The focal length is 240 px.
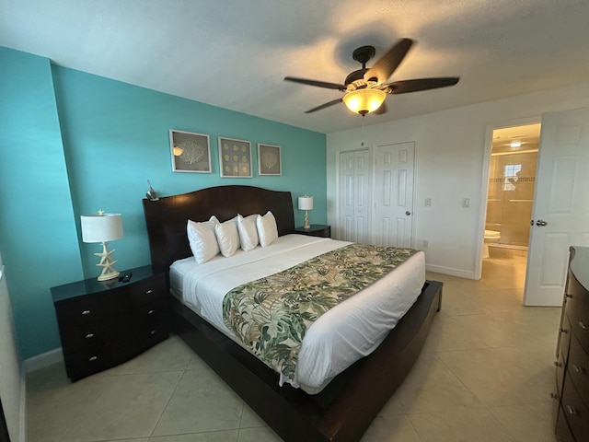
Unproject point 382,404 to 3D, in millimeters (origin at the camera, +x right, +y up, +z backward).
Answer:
(546, -1140, -1472)

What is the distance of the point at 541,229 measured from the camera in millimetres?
2609

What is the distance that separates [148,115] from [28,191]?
1221 millimetres

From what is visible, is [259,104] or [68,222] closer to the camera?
[68,222]

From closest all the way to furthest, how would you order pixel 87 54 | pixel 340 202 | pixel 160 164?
pixel 87 54 < pixel 160 164 < pixel 340 202

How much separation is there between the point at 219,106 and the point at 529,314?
4296 millimetres

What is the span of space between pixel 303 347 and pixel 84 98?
2.76m

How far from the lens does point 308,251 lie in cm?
262

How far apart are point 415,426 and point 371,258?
4.01 feet

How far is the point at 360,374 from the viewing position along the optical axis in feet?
4.41

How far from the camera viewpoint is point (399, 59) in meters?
1.53

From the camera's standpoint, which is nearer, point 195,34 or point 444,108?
point 195,34

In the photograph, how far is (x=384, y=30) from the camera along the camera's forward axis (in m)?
1.61

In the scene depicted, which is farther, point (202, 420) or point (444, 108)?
point (444, 108)

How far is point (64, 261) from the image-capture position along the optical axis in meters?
2.02

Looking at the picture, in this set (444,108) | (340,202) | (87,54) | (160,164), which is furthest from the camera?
(340,202)

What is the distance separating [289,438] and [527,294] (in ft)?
10.1

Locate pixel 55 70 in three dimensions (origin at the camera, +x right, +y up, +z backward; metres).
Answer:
(-2.00, 1.26, -1.99)

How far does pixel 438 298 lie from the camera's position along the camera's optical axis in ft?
8.09

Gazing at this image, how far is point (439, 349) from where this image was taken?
2.04 metres

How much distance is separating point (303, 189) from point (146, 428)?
364 cm

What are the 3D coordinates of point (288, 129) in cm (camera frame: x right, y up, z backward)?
(-10, 155, -402)

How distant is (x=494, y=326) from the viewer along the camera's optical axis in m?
2.34
